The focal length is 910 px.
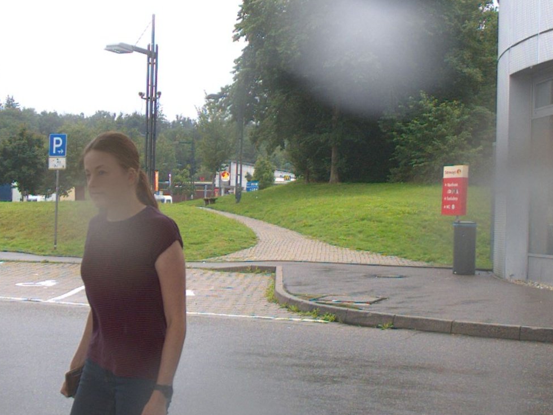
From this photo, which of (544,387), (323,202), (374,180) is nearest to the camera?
(544,387)

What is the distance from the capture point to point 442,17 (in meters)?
42.4

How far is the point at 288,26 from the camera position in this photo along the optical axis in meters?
43.6

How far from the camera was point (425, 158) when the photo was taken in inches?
1614

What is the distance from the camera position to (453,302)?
41.4 feet

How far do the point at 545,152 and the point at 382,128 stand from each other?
2596 cm

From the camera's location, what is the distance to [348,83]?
4419 cm

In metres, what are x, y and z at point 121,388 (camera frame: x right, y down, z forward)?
(-0.55, 0.61, 3.19)

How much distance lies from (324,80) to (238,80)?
4285 mm

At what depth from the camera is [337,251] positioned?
22.6 m

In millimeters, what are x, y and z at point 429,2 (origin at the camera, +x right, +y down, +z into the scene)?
(7163, -9139, 43087)

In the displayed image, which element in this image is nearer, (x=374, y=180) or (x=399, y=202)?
(x=399, y=202)

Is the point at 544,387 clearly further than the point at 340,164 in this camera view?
No

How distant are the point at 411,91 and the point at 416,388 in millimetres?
37776

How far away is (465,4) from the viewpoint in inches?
1743

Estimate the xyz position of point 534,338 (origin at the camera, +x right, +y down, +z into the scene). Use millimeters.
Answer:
(2884, 1398, 10426)

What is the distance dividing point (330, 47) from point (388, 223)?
52.0 ft

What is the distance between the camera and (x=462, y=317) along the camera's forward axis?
36.3ft

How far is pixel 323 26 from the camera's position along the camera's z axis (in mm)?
41164

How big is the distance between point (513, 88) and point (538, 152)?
1.22m

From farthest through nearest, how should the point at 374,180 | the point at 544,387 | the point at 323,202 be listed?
the point at 374,180
the point at 323,202
the point at 544,387

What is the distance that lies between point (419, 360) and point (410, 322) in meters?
2.21

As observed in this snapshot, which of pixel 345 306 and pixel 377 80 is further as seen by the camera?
pixel 377 80
